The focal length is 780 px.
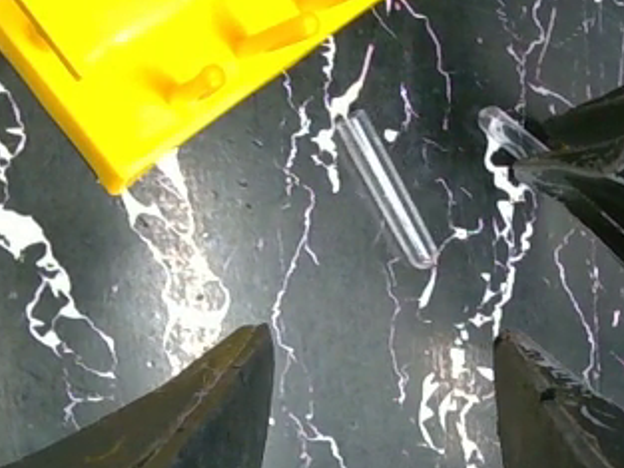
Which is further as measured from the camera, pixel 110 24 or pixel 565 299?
pixel 565 299

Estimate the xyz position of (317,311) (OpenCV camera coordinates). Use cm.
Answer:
(0.3, 3.3, 33.5)

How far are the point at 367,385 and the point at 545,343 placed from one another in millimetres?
99

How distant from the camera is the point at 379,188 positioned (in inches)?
13.42

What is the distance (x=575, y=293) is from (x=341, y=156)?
0.482 ft

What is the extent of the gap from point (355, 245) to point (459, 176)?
0.061 metres

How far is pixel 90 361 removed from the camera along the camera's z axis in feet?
0.994

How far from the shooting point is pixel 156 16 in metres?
0.213

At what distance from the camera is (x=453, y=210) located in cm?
35.6

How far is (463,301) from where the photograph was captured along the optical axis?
1.187ft

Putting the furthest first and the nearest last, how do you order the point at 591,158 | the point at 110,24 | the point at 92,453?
the point at 591,158 → the point at 110,24 → the point at 92,453

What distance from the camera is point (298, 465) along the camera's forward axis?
338 millimetres

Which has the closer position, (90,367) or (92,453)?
(92,453)

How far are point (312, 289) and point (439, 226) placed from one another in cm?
6.8

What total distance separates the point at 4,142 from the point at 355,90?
0.139 metres

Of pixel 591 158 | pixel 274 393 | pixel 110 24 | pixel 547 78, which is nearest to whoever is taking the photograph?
pixel 110 24

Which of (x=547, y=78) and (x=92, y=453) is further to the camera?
(x=547, y=78)

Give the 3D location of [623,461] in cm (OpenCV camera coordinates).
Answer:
(3.3, 2.4, 7.9)

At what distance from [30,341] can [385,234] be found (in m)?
0.149

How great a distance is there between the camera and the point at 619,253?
1.088 feet

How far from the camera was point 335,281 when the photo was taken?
33.7 cm

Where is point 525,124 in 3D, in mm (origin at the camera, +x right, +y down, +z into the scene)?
(103, -53, 367)

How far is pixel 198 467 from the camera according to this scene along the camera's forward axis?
93 mm
